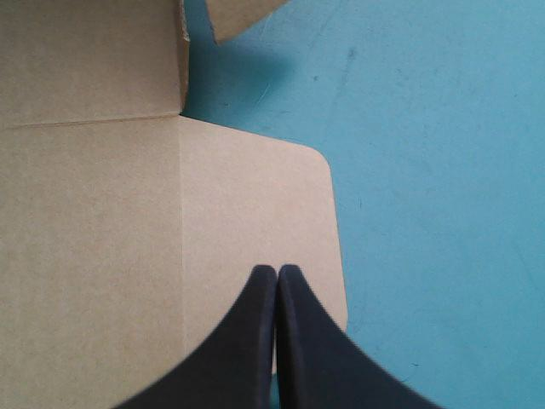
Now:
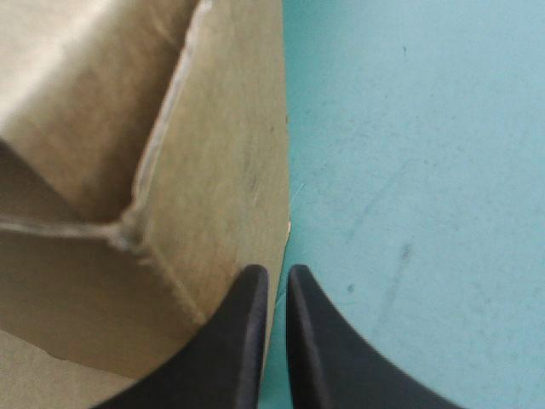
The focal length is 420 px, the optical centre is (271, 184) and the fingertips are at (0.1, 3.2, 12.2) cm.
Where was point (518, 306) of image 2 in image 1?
[425, 80]
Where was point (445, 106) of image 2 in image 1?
out of view
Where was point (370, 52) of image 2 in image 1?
out of view
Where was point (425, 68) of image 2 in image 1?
out of view
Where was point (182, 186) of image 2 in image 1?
out of view
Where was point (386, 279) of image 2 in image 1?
[339, 70]
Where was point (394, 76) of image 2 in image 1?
out of view
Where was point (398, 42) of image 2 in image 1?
out of view
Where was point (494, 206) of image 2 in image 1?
[408, 21]
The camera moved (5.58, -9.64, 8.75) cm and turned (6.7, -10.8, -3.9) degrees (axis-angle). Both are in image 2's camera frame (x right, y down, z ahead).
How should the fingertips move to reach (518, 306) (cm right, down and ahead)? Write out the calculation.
Same point in image 1: (425, 80)
Lens distortion: small
Corrected for the turn = (425, 80) rotated by (-6.7, 10.8, 3.9) degrees = (524, 138)
Disparity in y = 138 - 306 = -168 px
Pixels from centre = 138 - 184 = -46 px
Depth = (focal length * move down - pixels from centre * move ahead) / disparity = (420 * (-9.64) - (-46) * 8.75) / (-168) = (-4048.8 - (-402.5)) / (-168) = -3646.3 / (-168) = 21.7 cm
Right of the camera: about 12.6 cm
Down from the camera: about 6.2 cm
From the fingertips = (right, down, depth) - fingertips = (12.6, 6.2, 21.7) - (0.1, 3.2, 12.2) = (12.5, 3.0, 9.5) cm
Between the fingers? no
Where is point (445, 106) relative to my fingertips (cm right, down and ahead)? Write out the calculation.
Same point in image 1: out of view, so can't triangulate
Depth by eye: about 27.3 cm
Right of the camera = (x - centre x) * depth / focal length = (445 - 271) * 27.3 / 420 = 11.3 cm
Down from the camera = (y - centre y) * depth / focal length = (106 - 184) * 27.3 / 420 = -5.1 cm
From the fingertips = (right, down, depth) - fingertips = (11.3, -5.1, 27.3) - (0.1, 3.2, 12.2) = (11.2, -8.3, 15.1) cm
Between the fingers? no
